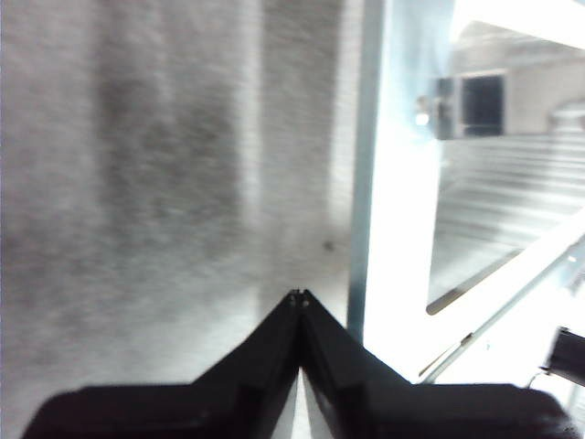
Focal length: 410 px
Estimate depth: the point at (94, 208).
The depth is 3.9 in.

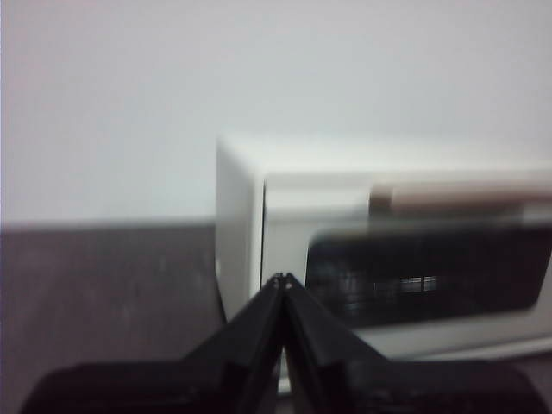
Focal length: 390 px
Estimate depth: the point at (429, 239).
The depth is 11.9 in.

